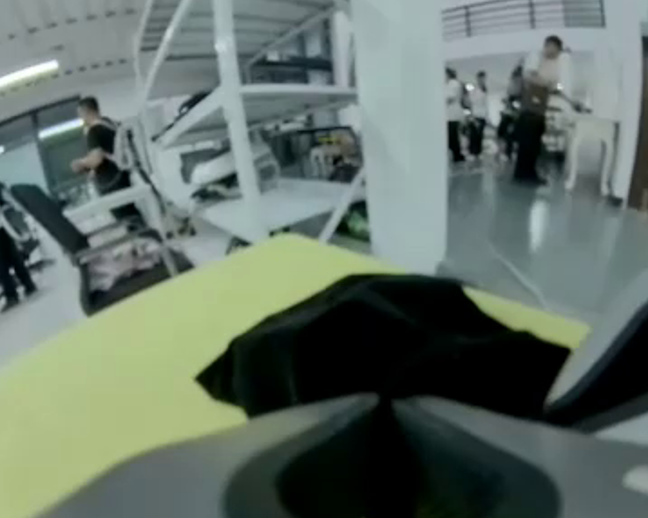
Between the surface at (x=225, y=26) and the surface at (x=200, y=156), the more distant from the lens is the surface at (x=200, y=156).
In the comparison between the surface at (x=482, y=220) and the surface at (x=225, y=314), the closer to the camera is the surface at (x=225, y=314).
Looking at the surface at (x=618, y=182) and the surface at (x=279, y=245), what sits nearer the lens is the surface at (x=279, y=245).
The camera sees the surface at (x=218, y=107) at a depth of 0.74 metres.
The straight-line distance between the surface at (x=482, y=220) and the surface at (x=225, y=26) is 1.63 metres.
